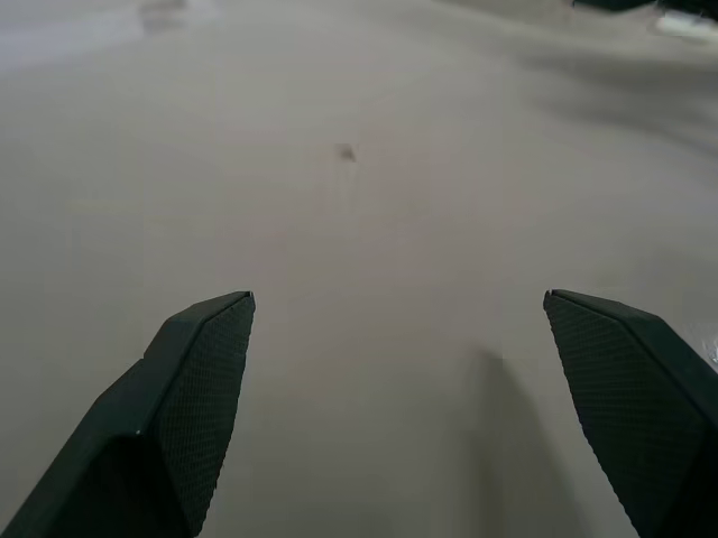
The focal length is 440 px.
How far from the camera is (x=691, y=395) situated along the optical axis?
5.9cm

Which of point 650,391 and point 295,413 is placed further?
point 295,413

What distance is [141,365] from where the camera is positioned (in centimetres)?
6.6

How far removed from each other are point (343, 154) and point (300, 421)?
4.17 inches

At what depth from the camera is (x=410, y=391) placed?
3.90 inches

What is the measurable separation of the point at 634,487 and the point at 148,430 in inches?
2.89

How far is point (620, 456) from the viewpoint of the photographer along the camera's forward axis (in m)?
0.072

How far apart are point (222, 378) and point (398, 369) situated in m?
0.042

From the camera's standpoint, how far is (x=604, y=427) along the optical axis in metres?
0.077

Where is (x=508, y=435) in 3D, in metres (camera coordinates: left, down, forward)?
(-0.032, 0.035, 0.093)

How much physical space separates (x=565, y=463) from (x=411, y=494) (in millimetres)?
33

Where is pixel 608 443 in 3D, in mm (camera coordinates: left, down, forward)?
(-43, 30, 75)

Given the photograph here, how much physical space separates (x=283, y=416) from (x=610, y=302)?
68mm

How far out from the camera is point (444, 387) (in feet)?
0.330

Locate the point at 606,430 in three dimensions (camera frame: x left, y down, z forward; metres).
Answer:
(-0.043, 0.028, 0.076)

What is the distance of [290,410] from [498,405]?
4.6 cm

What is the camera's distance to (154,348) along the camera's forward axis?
0.069 meters

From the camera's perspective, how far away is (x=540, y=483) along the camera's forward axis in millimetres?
86

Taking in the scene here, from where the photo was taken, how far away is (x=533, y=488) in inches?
3.34

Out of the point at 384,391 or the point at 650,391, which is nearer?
the point at 650,391
